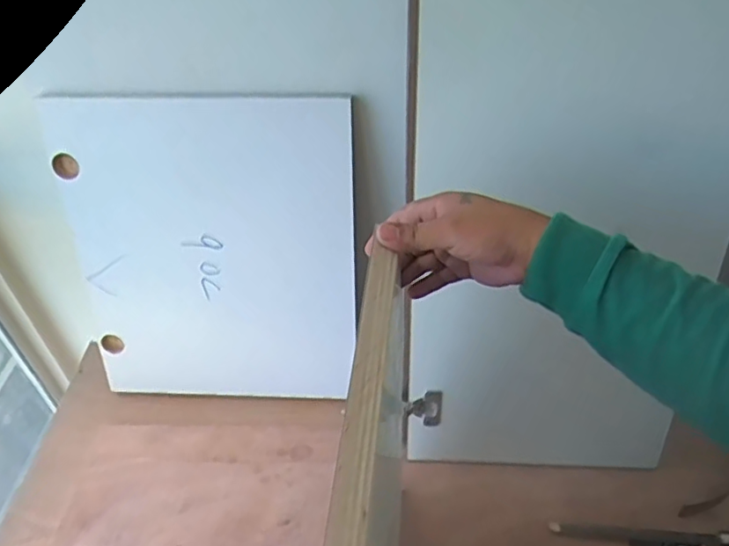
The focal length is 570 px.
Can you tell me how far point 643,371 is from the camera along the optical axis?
40.8 cm

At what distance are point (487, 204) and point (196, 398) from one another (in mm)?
656

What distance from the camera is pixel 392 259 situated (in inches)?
17.94

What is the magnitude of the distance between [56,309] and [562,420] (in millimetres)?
913

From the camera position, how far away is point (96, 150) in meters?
0.749

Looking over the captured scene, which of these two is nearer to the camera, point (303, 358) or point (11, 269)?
point (303, 358)

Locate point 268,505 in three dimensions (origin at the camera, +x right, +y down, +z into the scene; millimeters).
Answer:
(-133, 320, 788)

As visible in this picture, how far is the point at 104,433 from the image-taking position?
0.879 metres

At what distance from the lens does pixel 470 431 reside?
0.777 m

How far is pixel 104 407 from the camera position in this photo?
91.9 centimetres

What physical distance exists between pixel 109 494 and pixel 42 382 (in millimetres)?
475

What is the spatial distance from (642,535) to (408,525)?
0.298m

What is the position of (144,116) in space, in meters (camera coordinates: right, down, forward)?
(-0.278, -0.199, 0.726)

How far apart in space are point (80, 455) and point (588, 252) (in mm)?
777

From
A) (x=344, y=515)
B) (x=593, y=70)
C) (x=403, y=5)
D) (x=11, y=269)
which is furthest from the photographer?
(x=11, y=269)

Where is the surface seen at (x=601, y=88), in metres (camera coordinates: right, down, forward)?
(0.213, -0.166, 0.514)

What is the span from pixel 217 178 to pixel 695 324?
0.573 meters

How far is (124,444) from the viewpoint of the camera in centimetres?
85.0

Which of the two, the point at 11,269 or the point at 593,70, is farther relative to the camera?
the point at 11,269

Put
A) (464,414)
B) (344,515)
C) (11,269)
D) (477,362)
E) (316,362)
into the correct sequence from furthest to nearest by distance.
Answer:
(11,269) → (316,362) → (464,414) → (477,362) → (344,515)

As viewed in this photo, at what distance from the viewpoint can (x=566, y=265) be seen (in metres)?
0.415

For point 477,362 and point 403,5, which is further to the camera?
point 477,362

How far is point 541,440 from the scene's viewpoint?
752 millimetres
